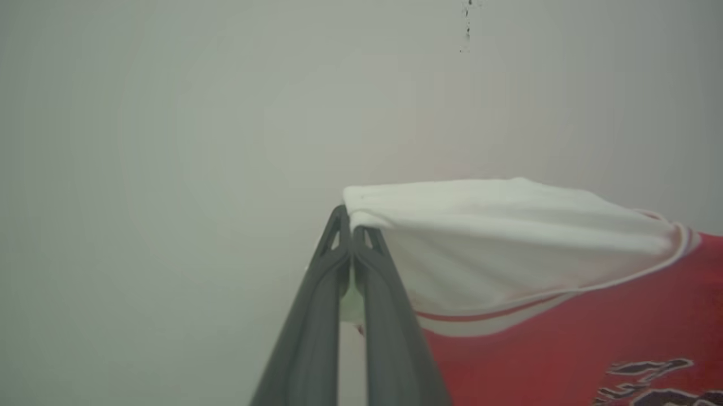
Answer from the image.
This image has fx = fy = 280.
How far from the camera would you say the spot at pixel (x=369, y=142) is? ~34.9 cm
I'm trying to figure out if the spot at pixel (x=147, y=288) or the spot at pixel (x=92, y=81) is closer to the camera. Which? the spot at pixel (x=92, y=81)
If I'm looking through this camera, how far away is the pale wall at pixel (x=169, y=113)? ~32.2 cm
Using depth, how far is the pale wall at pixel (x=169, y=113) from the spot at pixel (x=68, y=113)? ~11.6 cm
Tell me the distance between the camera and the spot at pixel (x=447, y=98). ~37.3 cm
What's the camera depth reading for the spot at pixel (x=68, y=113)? ~30.6 cm
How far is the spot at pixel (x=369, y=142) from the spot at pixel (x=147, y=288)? ~35.0 cm
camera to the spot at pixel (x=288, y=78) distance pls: ~33.5 cm
